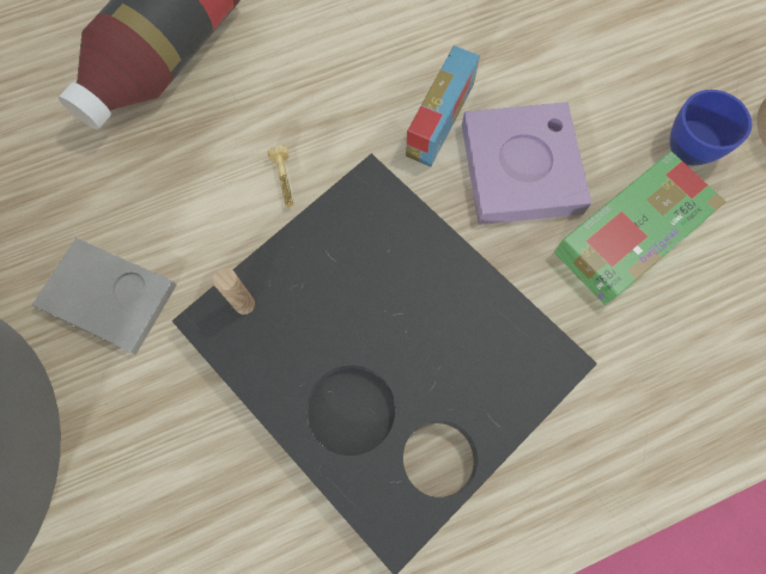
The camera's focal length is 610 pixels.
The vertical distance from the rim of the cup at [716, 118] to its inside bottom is 2.7cm.
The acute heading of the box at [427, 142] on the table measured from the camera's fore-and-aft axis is 26°.
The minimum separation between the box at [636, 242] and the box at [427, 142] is 10.3cm.
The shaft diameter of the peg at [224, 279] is 1.3cm.
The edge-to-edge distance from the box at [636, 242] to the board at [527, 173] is 0.7cm.
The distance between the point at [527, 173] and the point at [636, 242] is 8.4cm.
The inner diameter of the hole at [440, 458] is 4.3cm.
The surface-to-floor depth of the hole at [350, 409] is 1.1cm.
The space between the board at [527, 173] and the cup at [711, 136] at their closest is 6.5cm.
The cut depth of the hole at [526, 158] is 0.4cm.
